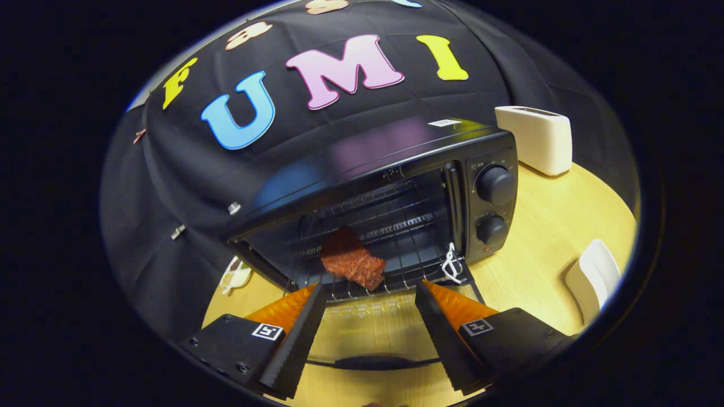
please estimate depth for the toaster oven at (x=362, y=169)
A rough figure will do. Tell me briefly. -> 14 cm, roughly.
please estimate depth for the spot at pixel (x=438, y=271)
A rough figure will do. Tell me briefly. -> 19 cm, roughly.
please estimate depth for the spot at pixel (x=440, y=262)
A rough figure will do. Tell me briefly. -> 20 cm, roughly.
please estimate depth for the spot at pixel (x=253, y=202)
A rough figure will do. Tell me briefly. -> 21 cm, roughly.
